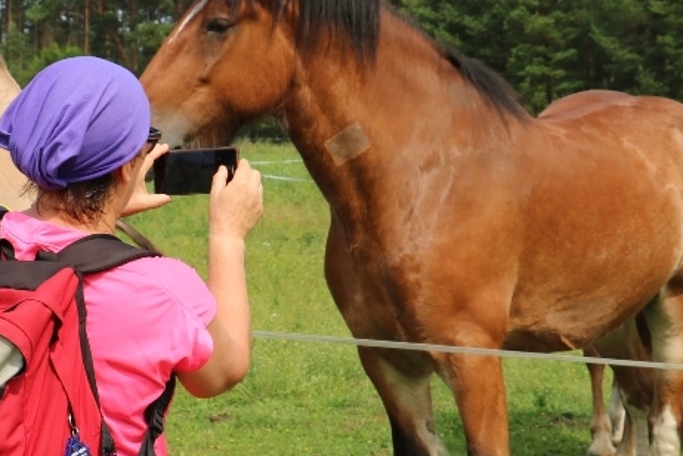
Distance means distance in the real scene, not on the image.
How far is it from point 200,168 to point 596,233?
2836 millimetres

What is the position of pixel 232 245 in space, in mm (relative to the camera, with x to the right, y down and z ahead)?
(-189, 29, 2189)

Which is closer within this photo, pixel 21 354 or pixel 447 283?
pixel 21 354

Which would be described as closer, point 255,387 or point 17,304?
point 17,304

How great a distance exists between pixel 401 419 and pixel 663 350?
1723mm

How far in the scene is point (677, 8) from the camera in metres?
48.6

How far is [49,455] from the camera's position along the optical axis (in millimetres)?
1820

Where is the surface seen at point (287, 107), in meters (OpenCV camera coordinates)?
(-0.19, -0.42, 4.47)

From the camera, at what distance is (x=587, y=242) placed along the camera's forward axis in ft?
16.8

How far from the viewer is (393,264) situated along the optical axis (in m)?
4.54

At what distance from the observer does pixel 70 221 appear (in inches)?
79.4

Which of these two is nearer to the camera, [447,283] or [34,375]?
[34,375]

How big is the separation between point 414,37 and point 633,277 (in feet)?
4.75

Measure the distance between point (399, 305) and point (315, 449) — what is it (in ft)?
11.7

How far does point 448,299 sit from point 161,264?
8.64 ft

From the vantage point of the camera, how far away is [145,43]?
171 ft

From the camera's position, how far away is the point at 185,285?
2004 mm

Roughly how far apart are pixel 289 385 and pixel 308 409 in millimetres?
494

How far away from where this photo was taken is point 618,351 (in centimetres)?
698

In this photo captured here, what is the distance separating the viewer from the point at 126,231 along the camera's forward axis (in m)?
5.69

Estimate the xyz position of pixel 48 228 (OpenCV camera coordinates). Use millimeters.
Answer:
(-468, 1, 1981)

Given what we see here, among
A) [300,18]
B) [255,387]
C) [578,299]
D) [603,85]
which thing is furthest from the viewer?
[603,85]

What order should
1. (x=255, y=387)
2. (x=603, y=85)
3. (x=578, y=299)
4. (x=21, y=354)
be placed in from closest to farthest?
(x=21, y=354) < (x=578, y=299) < (x=255, y=387) < (x=603, y=85)
